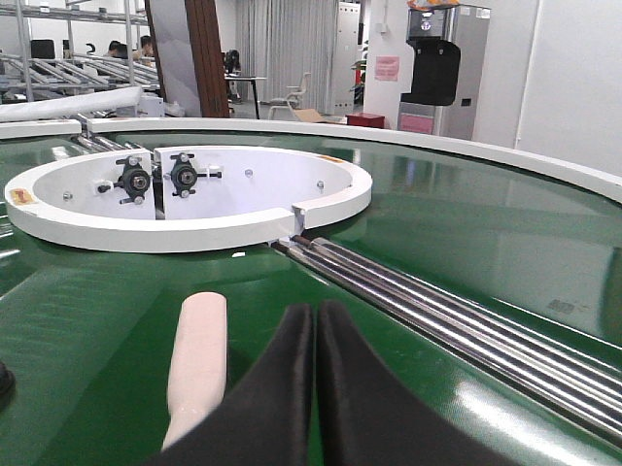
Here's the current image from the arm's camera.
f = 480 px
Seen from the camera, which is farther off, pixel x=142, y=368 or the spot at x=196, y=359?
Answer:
pixel x=142, y=368
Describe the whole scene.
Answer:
A large, shiny work surface has a low, curved white wall standing on it, along with several long metal rails and a pale, rounded strip in the foreground. Behind it is an indoor room with a grey curtain, white panels and some furniture. People are partly visible in the background on the left.
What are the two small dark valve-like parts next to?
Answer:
The curved white wall
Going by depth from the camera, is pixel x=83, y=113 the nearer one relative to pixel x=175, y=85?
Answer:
yes
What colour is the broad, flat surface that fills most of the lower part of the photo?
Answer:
The surface is dark green.
